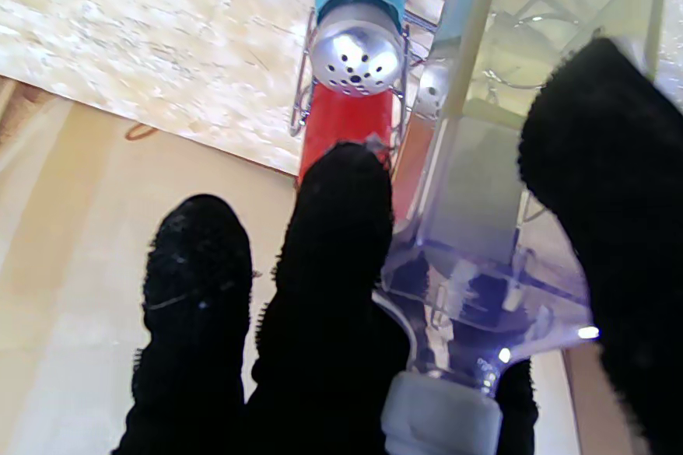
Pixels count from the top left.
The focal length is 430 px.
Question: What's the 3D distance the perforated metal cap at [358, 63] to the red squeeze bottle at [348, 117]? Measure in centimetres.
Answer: ~3.2 cm

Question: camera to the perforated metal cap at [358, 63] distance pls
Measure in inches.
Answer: ~6.5 in

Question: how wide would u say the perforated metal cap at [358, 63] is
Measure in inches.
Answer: ~1.4 in

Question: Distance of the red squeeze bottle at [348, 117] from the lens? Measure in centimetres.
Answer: ~19.5 cm

